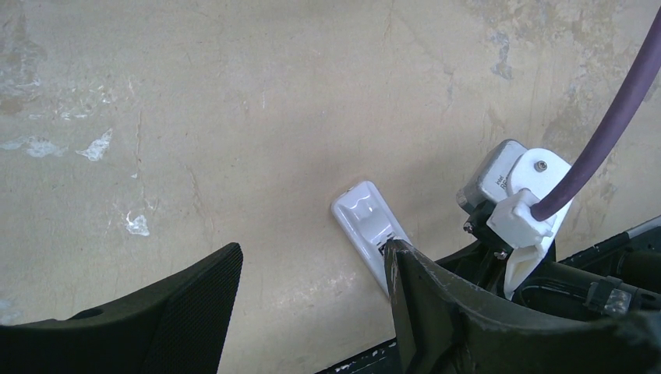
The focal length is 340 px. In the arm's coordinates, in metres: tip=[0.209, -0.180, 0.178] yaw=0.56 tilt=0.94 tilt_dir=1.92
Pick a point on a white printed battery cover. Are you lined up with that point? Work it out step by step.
White printed battery cover: at (363, 214)
Spot straight below the gripper: (273, 228)
Gap right in the picture ≈ 0.081 m
Gap up in the picture ≈ 0.014 m
Picture right, in the arm's axes = (cos(yaw), sin(yaw)) = (cos(0.56), sin(0.56)) = (0.847, 0.531)
Picture up, in the arm's axes = (-sin(yaw), cos(yaw)) = (-0.531, 0.847)
Move = gap right × picture right + gap up × picture up = 0.081 × (0.847, 0.531) + 0.014 × (-0.531, 0.847) = (0.061, 0.055) m
Target = tip + move = (0.209, -0.180) + (0.061, 0.055) = (0.270, -0.125) m
Distance to move = √(0.061² + 0.055²) = 0.082 m
Lined up (within 0.02 m)? 0.082 ≥ 0.02, so no
